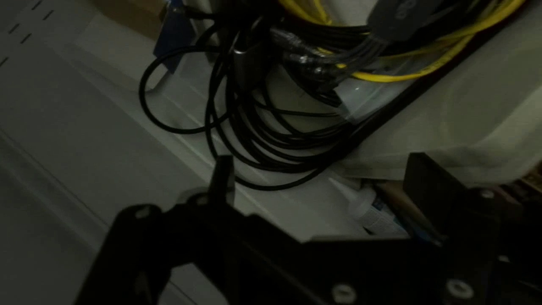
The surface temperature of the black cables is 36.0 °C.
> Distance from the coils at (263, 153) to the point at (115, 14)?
The straight-line distance between the point at (115, 14) and the coils at (263, 153) is 24.7 centimeters.
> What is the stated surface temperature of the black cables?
The stated surface temperature of the black cables is 36.0 °C.
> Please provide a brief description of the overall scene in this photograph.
The photograph shows a loose bundle of black cables hanging over the edge of a pale container, with yellow and grey cables gathered nearby. Dark gripper parts fitted with visible screws occupy the lower part of the view, and a small white bottle or tube lies near them. A plain, pale surface fills the left side.
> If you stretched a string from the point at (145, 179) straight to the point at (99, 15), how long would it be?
The distance from the point at (145, 179) to the point at (99, 15) is 22.2 centimeters.
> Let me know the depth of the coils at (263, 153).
Seen from the camera, the coils at (263, 153) lies at a depth of 37.8 centimeters.
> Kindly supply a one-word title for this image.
Cables
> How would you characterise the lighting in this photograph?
The lighting is dim, leaving much of the scene dark and shadowy.
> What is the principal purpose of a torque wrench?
A torque wrench is used to tighten a fastener to a specified torque.
